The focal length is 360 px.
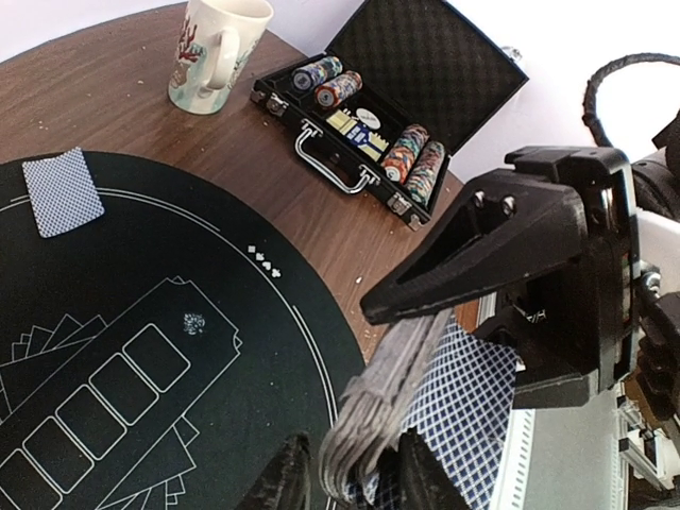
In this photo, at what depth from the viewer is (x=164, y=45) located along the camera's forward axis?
0.397m

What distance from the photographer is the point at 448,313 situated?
0.116 meters

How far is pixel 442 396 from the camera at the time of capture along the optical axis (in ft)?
0.340

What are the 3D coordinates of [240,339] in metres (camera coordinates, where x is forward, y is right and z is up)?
(0.279, -0.089, -0.060)

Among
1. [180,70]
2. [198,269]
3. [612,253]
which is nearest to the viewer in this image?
[612,253]

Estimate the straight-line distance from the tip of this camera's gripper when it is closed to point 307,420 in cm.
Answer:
20.1

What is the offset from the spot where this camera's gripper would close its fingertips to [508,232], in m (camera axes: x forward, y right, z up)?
(0.007, 0.047, 0.062)

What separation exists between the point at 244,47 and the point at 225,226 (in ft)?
0.623

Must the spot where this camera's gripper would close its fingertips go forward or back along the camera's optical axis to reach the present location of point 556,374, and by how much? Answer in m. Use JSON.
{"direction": "forward", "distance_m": 0.024}

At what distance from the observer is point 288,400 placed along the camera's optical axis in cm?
27.6

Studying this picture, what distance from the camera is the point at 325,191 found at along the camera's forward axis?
0.424 m

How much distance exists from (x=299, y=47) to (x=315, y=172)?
370mm

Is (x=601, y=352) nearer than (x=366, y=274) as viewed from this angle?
Yes

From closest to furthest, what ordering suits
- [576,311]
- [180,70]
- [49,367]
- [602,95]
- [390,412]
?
[390,412] < [576,311] < [49,367] < [180,70] < [602,95]

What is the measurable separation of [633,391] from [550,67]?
2.577 feet

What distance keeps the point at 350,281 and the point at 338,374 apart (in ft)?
0.345

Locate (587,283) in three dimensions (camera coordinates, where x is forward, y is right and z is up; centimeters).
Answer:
(10.6, 8.3, -0.6)

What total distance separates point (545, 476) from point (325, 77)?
2.223 feet

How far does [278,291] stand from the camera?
1.054 ft

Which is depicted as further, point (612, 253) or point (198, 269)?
point (198, 269)

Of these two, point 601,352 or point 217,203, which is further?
point 217,203

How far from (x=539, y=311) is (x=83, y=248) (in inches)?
12.53

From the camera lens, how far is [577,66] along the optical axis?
1.548ft

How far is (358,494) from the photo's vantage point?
81 millimetres

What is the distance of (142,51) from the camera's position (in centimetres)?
37.0

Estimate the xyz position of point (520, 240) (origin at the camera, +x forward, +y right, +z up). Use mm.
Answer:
(97, 50, 7)

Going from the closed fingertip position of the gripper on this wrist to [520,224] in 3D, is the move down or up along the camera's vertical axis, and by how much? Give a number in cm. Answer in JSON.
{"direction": "up", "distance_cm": 6.5}
